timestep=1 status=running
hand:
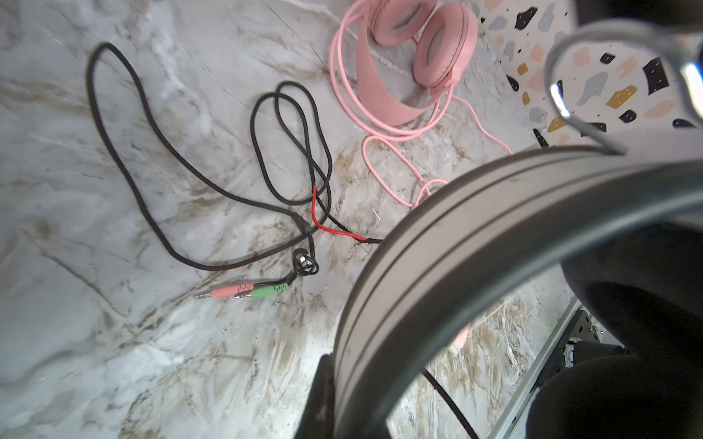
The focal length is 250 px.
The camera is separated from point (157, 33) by 24.9 cm.
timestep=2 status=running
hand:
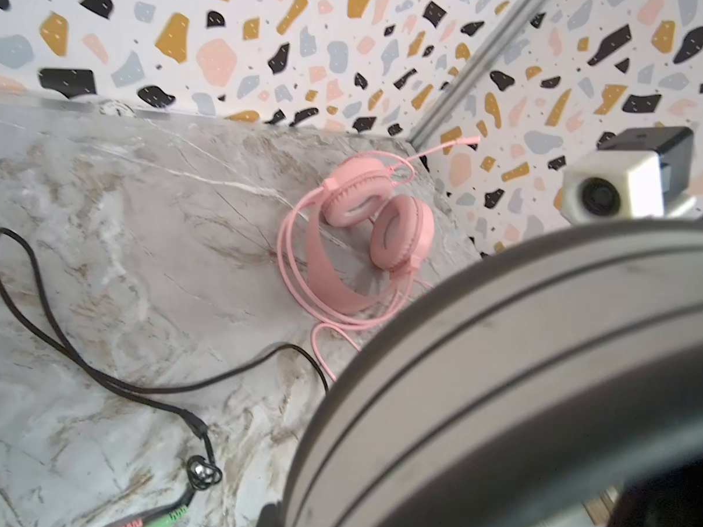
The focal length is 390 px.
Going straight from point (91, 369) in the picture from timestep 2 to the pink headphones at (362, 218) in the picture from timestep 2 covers 39.9 cm.
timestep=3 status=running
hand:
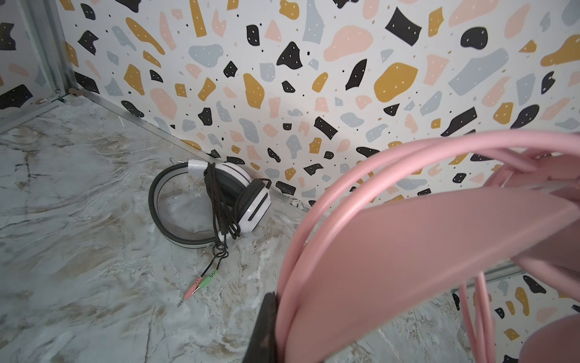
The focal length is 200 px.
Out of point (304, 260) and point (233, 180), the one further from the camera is point (233, 180).
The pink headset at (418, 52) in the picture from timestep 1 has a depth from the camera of 39.5 cm.
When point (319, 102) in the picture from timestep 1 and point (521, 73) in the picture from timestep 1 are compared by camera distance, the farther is point (521, 73) in the picture from timestep 1.
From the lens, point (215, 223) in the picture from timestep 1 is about 23.6 cm away.
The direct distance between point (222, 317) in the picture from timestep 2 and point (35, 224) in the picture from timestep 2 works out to 18.5 cm.
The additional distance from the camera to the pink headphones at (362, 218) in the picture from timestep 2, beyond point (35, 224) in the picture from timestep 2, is 26.4 cm.
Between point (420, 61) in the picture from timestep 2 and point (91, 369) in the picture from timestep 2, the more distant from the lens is point (420, 61) in the picture from timestep 2.
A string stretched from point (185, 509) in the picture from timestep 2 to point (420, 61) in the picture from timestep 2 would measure 72.9 cm.
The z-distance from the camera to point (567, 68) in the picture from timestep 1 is 52.4 cm.
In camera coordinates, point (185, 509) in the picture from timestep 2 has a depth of 27.8 cm.
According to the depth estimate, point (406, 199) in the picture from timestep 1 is 34.7 cm from the camera.
